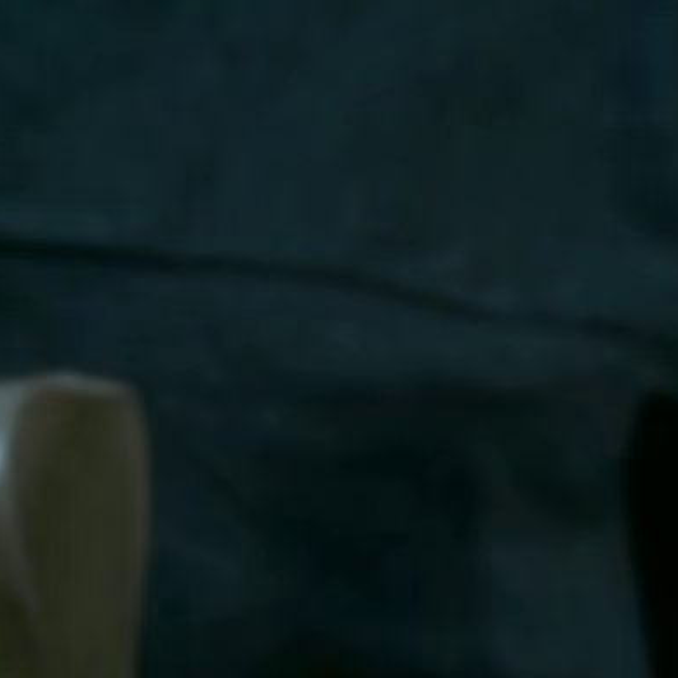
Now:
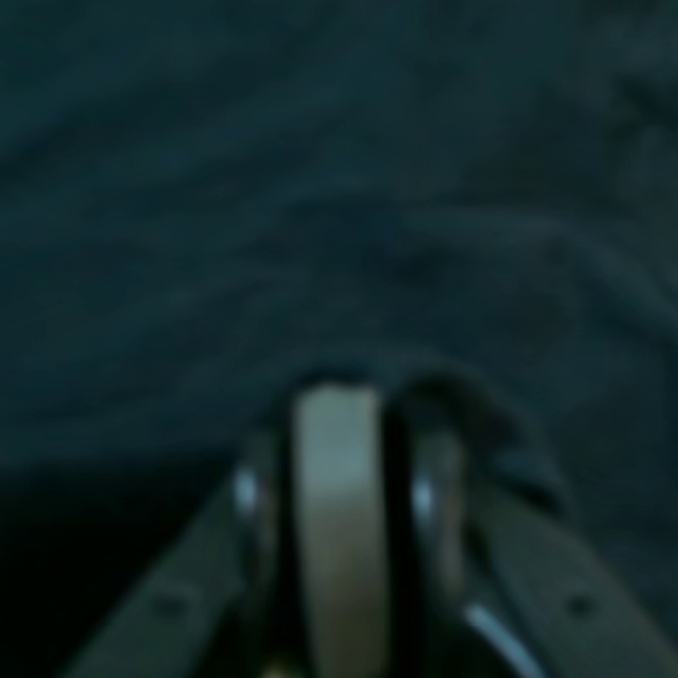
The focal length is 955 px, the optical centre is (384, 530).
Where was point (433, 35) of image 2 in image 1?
out of view
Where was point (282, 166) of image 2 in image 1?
out of view
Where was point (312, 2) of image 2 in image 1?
out of view
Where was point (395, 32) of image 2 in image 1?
out of view
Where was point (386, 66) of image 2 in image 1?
out of view
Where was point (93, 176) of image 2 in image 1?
out of view
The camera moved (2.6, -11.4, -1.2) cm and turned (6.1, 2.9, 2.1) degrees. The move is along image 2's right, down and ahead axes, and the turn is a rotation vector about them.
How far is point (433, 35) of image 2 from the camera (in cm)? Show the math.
In image 1: out of view, so can't triangulate
Estimated depth: about 19.5 cm
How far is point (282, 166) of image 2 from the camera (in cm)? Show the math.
In image 1: out of view, so can't triangulate
Estimated depth: about 18.9 cm
